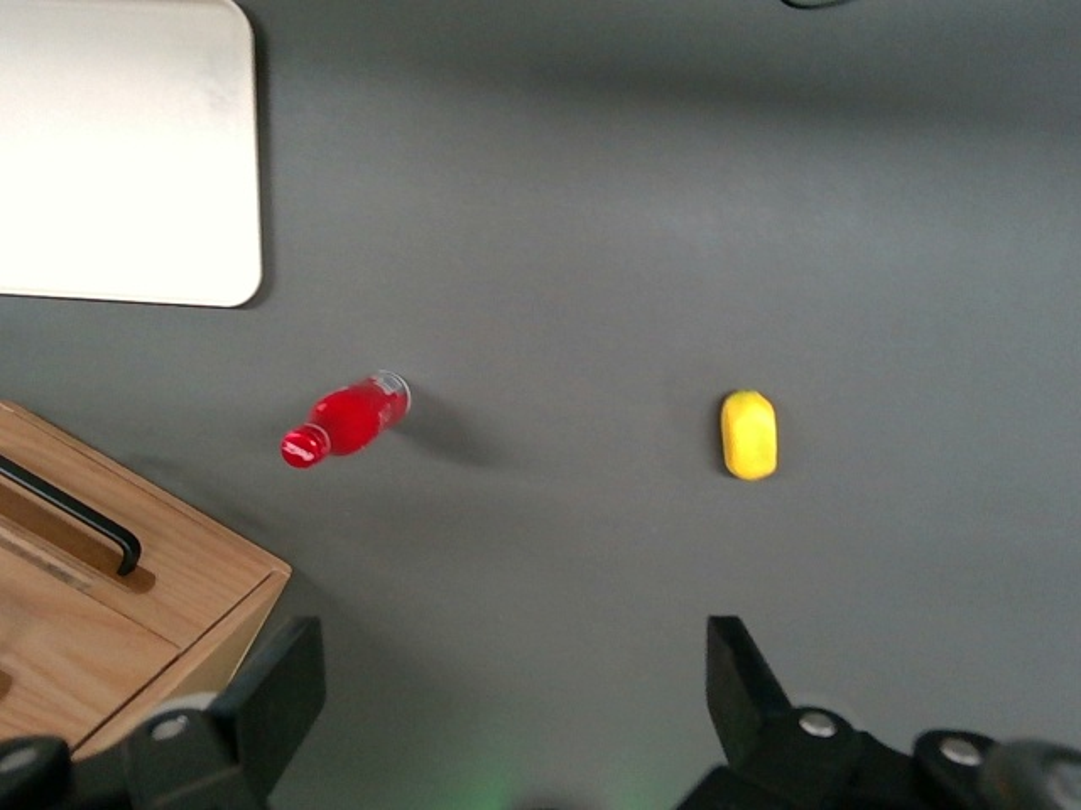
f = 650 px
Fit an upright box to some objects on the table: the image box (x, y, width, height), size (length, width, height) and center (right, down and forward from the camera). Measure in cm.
red bottle: [280, 371, 130, 98]; [4.5, 4.3, 18.6]; [-14.7, 0.5, 53.4] cm
yellow capsule-shaped object: [720, 390, 57, 91]; [7.8, 4.4, 4.9]; [18.4, 2.5, 58.5] cm

